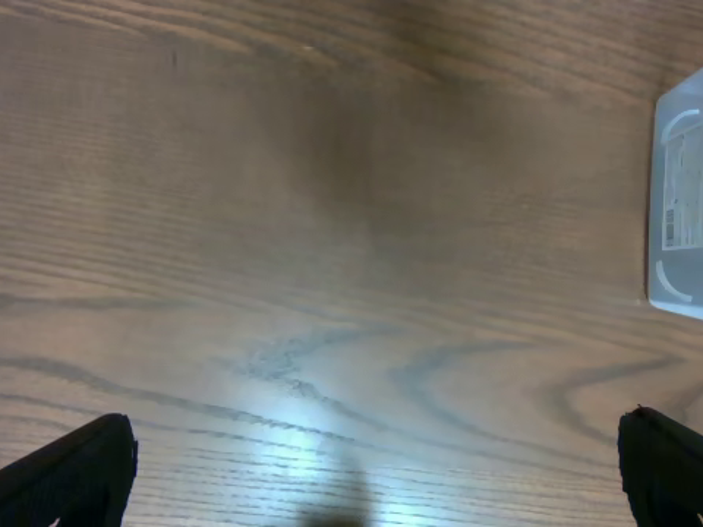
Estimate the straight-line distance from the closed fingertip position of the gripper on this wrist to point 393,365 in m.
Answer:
0.249

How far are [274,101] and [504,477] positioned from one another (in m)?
0.319

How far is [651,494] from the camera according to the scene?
0.262ft

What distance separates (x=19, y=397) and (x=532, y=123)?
0.406m

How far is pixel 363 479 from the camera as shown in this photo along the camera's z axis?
0.338 meters

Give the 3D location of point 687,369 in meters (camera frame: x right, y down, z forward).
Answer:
(0.260, 0.082, 0.344)

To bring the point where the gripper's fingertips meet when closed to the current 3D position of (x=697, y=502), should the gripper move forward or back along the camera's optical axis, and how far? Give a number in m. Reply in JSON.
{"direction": "back", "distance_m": 0.028}

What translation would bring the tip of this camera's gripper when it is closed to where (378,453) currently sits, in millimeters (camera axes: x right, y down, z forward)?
(12, 102, 243)

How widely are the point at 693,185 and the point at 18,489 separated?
0.356m

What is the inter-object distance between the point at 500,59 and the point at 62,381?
1.257 ft

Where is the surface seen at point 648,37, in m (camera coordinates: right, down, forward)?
(0.230, -0.176, 0.348)

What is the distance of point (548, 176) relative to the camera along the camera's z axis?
0.344 meters

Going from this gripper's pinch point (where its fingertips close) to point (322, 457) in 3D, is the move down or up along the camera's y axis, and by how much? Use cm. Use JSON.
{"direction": "down", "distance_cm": 10.3}

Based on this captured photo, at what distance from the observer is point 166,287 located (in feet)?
1.108

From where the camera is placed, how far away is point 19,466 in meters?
0.075

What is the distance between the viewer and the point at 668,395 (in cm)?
34.3

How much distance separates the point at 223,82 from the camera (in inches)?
13.45

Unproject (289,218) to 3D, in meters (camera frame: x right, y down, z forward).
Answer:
(-0.043, -0.031, 0.340)

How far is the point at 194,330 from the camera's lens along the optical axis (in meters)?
0.337

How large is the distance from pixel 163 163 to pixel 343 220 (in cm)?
13.0

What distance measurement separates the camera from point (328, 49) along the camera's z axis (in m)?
0.343

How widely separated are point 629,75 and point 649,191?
0.091 meters
